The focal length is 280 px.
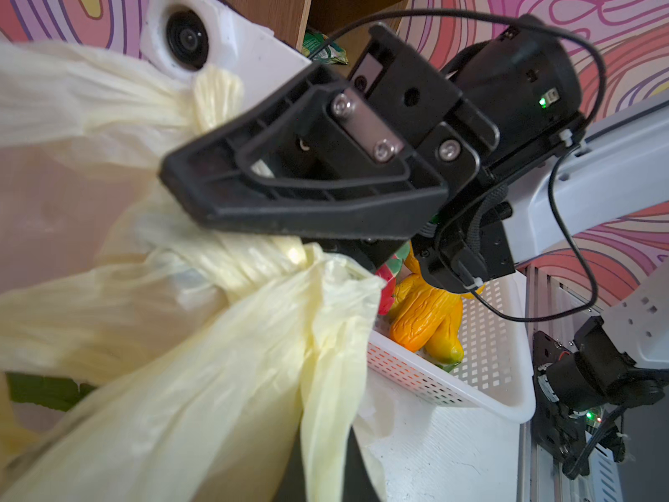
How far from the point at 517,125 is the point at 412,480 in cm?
32.6

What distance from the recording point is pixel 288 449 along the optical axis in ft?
0.22

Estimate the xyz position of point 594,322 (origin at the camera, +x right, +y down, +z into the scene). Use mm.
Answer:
(314, 80, 353)

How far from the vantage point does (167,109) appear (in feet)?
0.24

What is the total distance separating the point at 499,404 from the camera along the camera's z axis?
273mm

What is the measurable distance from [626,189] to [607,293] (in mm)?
624

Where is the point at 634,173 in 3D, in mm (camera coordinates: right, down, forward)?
(174, -42, 169)

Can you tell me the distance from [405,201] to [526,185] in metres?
0.14

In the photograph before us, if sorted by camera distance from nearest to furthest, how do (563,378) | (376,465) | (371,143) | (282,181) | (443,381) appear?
(282,181) < (371,143) < (443,381) < (376,465) < (563,378)

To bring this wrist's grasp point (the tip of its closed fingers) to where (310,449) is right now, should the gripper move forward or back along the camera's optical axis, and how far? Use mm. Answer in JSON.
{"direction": "back", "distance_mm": 28}

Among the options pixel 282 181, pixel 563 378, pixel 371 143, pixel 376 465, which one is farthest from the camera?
pixel 563 378

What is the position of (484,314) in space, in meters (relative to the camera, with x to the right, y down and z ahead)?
(0.209, 0.083, 0.404)

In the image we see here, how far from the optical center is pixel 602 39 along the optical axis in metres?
0.46

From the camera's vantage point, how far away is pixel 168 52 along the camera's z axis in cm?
12.0

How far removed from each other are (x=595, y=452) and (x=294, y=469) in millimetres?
542

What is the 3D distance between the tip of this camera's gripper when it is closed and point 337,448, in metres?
0.03

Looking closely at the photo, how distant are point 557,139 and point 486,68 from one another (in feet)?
0.18

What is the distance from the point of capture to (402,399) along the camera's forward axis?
0.35 m

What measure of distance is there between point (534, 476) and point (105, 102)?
1.656 feet

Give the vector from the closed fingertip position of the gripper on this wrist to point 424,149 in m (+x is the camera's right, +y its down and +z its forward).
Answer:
(0.036, -0.083, 0.006)

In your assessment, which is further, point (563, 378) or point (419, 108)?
point (563, 378)

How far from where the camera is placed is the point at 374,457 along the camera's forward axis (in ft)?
0.99

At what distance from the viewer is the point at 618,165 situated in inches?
6.65

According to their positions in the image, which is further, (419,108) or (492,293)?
(492,293)

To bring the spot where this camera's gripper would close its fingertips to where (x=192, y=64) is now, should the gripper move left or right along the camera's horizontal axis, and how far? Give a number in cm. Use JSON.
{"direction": "left", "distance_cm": 6.0}

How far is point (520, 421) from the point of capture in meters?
0.27

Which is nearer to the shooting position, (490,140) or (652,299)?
(490,140)
